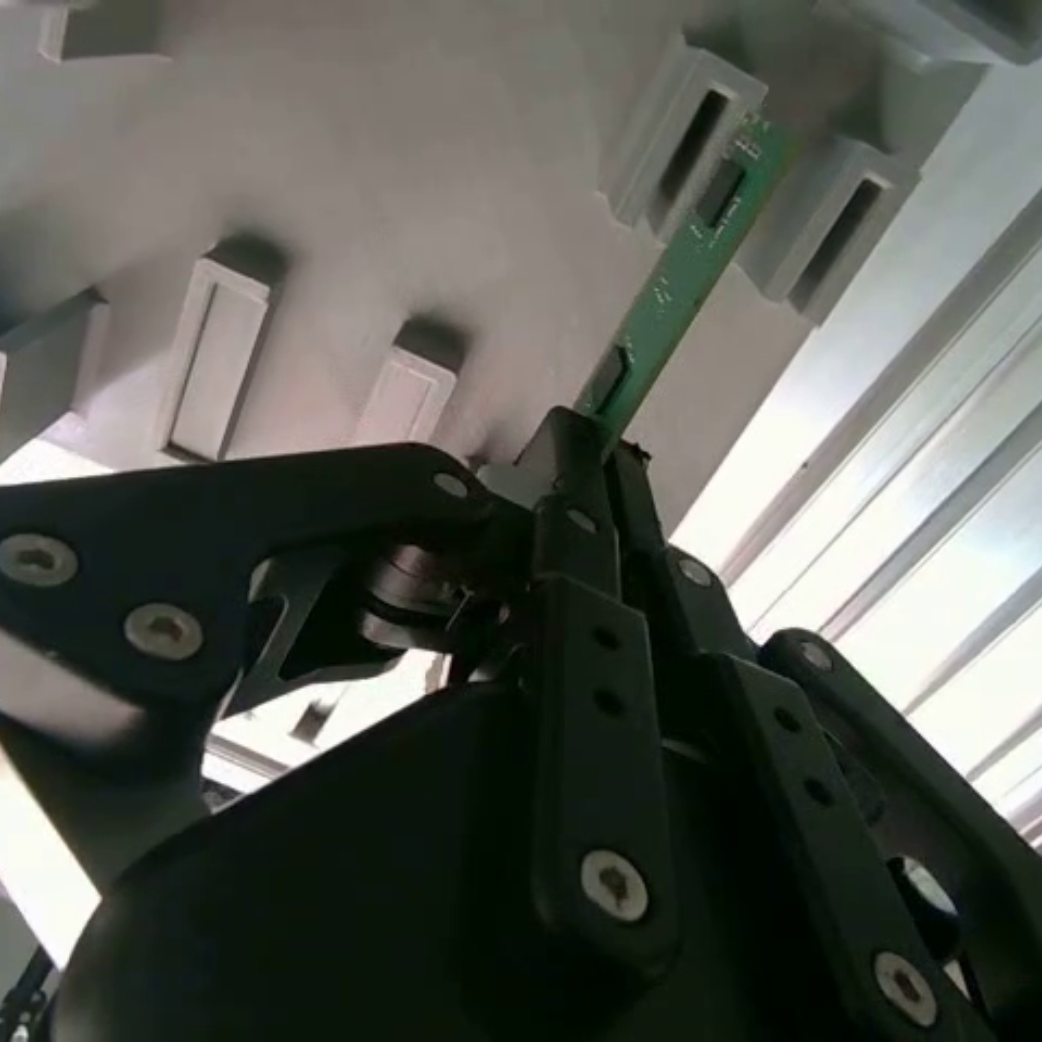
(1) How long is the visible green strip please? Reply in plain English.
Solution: It comes to about 60 millimetres.
